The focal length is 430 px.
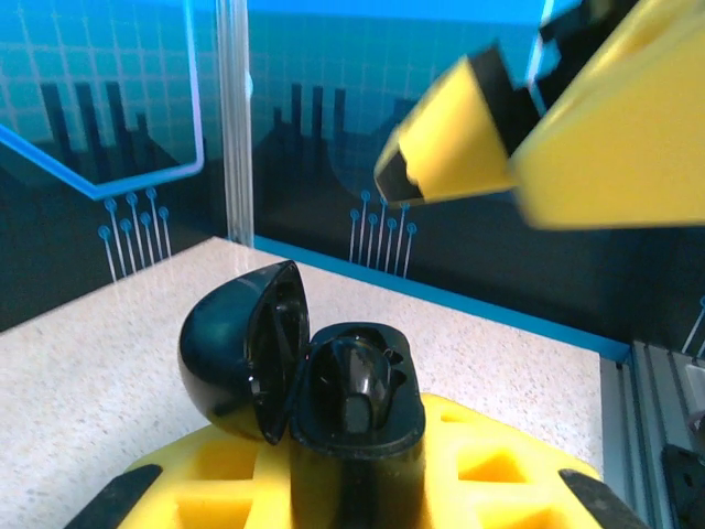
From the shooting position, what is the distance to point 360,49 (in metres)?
0.665

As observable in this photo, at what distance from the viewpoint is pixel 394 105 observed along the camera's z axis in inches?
26.47

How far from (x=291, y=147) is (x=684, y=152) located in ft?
2.527

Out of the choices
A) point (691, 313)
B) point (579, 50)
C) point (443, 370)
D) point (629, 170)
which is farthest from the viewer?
point (691, 313)

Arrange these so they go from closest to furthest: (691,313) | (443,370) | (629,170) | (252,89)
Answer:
(629,170) → (443,370) → (691,313) → (252,89)

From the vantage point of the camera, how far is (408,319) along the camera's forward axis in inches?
25.29

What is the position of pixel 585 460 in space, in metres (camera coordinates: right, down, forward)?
(0.236, 0.199, 0.430)

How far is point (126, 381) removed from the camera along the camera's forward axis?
0.486 metres

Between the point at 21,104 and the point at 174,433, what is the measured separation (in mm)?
432

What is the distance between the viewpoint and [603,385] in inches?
21.94

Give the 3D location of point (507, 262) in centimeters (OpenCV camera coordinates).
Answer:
(24.6, -0.2, 67.9)

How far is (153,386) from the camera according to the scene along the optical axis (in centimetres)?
48.4

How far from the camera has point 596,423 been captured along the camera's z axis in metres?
0.475

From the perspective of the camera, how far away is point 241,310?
6.4cm

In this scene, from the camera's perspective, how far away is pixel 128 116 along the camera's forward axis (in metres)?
0.634

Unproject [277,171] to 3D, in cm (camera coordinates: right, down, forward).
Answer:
(-14.5, -17.8, 82.4)

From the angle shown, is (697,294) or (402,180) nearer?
(402,180)

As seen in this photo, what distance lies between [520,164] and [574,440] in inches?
18.77

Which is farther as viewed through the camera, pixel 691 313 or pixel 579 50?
pixel 691 313

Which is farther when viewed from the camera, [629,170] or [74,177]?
[74,177]

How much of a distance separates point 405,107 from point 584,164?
2.091 ft

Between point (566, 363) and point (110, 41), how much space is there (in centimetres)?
75.9

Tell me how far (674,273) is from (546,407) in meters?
0.272
